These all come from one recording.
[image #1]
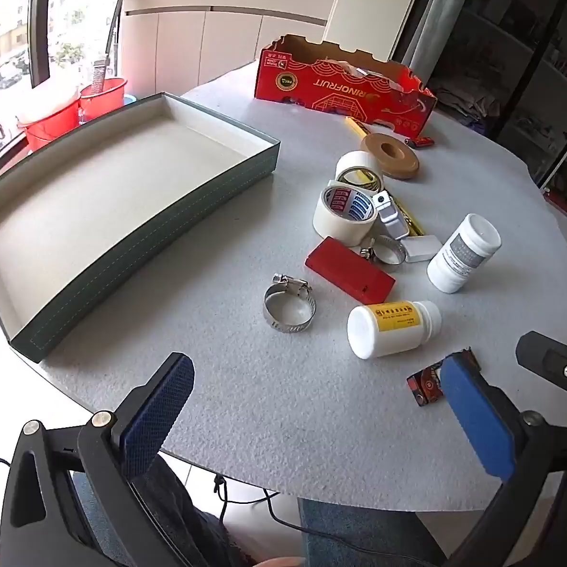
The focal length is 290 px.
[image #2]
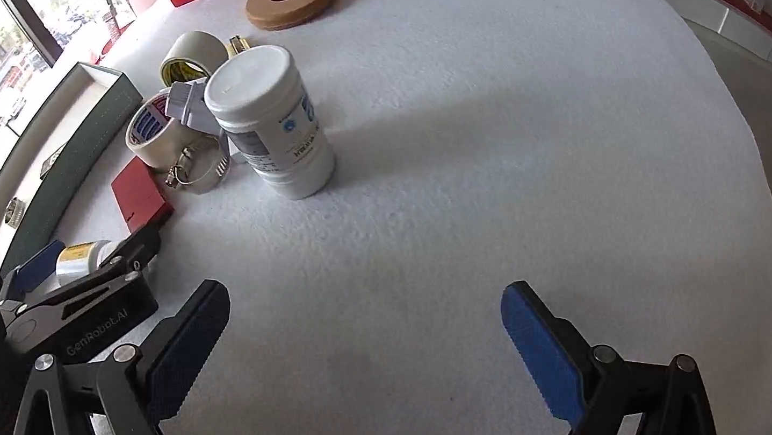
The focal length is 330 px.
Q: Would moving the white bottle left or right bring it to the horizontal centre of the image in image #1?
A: left
